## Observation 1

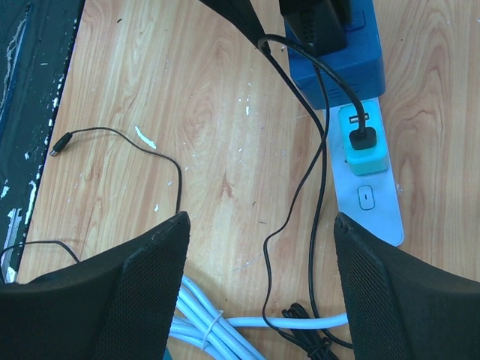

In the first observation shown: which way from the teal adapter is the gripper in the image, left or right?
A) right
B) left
B
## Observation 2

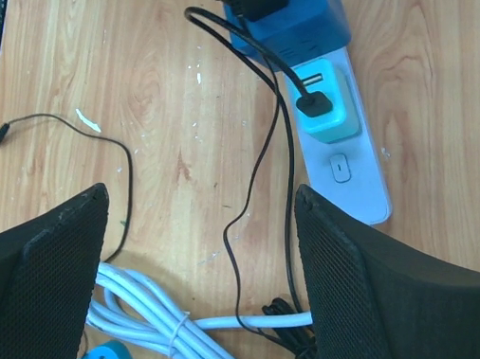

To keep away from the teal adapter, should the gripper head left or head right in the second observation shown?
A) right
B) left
B
